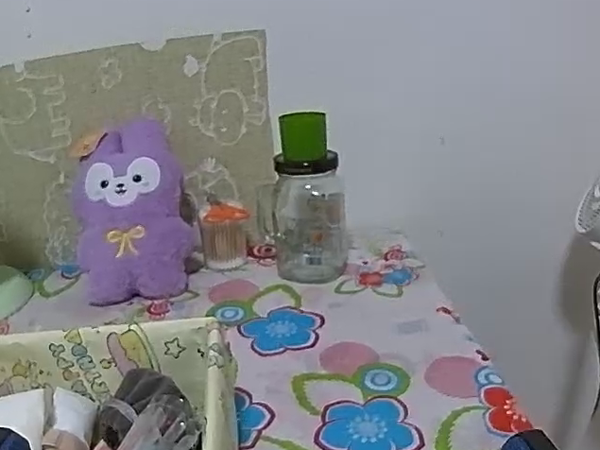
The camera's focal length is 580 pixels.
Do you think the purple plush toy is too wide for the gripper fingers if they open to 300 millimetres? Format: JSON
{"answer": false}
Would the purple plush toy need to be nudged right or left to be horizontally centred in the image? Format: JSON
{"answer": "right"}
